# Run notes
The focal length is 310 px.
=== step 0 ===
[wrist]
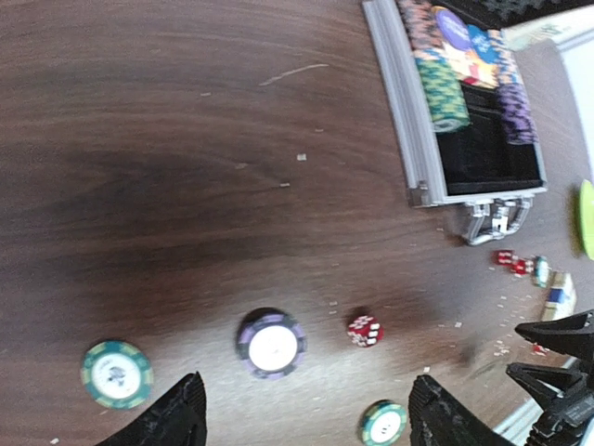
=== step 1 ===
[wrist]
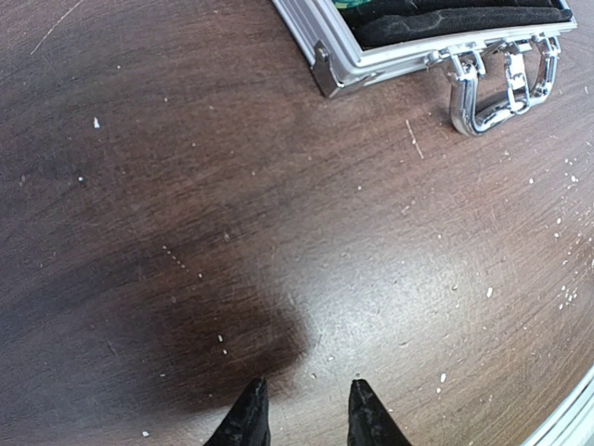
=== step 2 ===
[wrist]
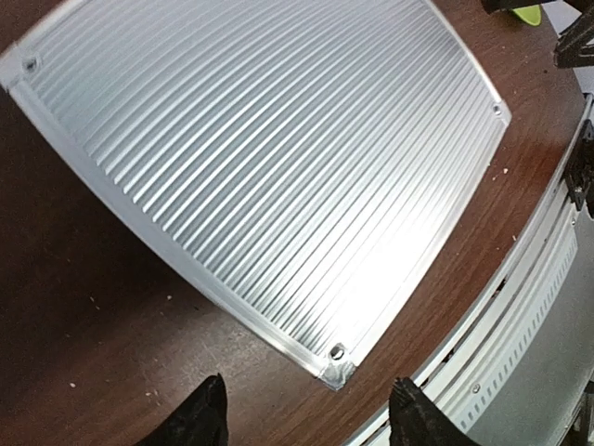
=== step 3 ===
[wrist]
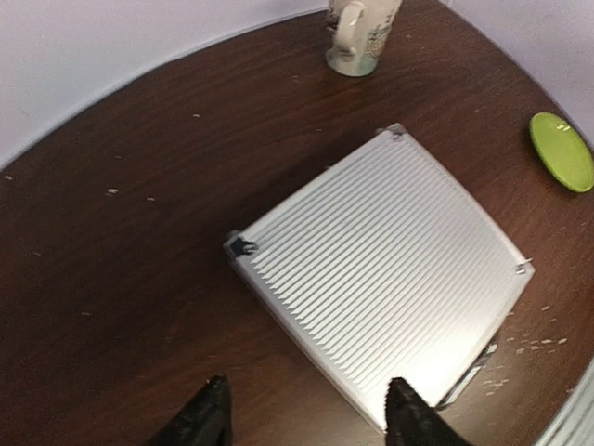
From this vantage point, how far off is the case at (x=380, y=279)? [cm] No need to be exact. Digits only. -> 24
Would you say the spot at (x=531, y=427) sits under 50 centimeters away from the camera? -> Yes
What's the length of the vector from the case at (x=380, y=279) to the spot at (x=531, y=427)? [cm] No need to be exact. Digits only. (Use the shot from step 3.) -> 28
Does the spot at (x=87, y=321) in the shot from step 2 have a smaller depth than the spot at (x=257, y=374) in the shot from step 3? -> Yes
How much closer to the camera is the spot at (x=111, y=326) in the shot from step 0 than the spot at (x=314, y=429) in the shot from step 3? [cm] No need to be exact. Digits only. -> 11
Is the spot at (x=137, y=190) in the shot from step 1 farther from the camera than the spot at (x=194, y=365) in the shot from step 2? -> No
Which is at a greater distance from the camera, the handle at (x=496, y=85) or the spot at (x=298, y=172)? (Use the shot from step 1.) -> handle at (x=496, y=85)
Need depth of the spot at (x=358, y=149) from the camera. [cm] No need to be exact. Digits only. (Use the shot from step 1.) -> 12
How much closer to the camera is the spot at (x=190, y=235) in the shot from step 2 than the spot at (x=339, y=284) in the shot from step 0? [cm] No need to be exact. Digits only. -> 10
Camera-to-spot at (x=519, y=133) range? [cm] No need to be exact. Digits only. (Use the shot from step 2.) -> 27
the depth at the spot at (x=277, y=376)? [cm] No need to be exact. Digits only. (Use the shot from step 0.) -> 17
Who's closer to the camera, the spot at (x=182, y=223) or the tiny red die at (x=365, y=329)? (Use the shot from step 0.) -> spot at (x=182, y=223)
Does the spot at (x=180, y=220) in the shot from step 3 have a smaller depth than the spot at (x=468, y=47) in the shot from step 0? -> No
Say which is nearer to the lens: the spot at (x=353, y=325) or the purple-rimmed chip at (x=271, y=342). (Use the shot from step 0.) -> purple-rimmed chip at (x=271, y=342)
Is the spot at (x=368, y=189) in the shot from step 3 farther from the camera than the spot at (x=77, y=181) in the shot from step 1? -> Yes
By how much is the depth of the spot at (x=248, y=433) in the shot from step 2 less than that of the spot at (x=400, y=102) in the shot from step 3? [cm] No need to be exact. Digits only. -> 22
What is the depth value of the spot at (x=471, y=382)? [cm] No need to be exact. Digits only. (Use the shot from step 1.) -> 14
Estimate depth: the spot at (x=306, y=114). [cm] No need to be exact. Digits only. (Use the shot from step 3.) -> 37
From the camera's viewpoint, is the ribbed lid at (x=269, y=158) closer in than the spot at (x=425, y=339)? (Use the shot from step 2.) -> Yes
